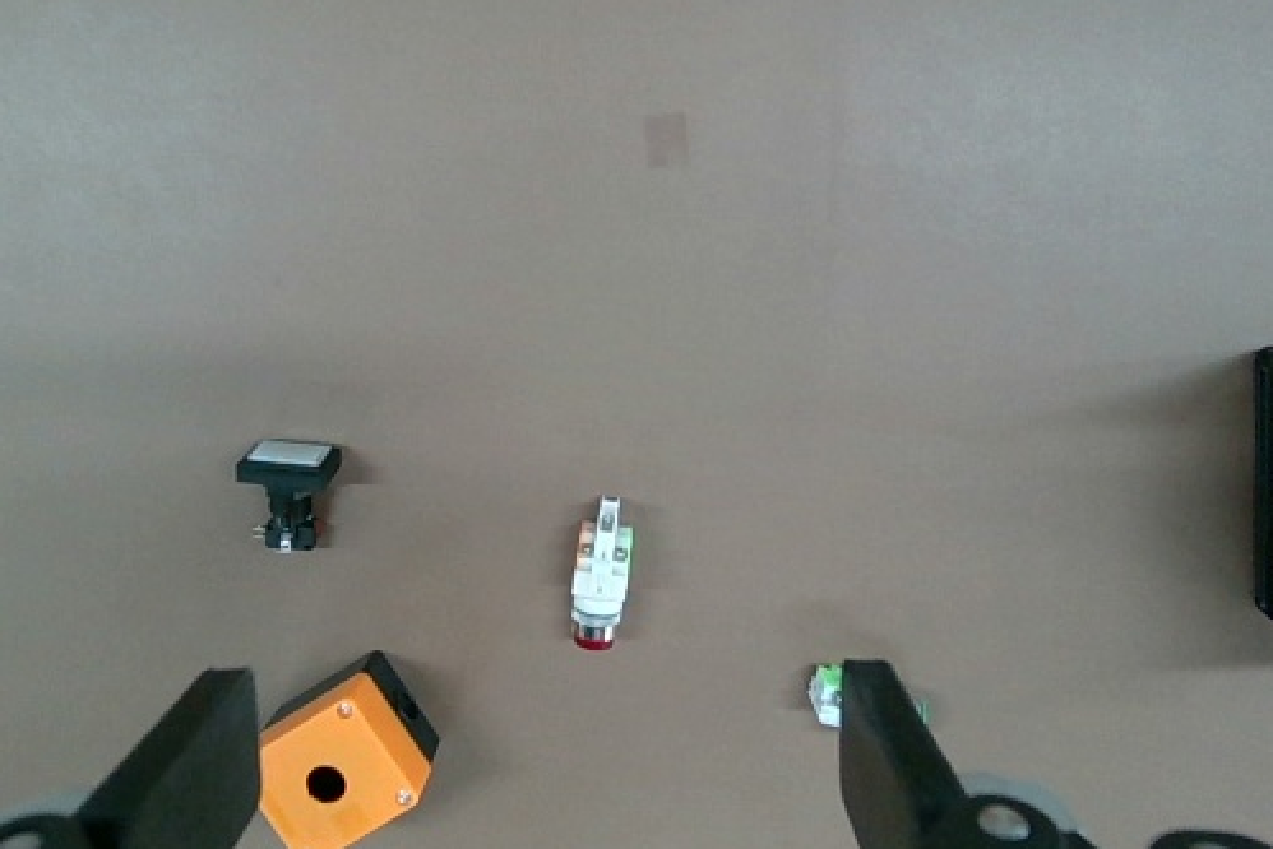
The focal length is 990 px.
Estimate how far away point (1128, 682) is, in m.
0.59
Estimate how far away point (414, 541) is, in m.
0.58
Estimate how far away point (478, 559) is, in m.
0.58
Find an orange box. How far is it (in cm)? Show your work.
Position in the image: (345, 755)
Edge pixels: (302, 697), (381, 825)
Span in pixels = √((381 − 302)² + (825 − 697)²) = 150 px
True span ≈ 8.1 cm
Depth = focal length × true span / span in pixels = 990 × 8.1 / 150 = 53.5 cm
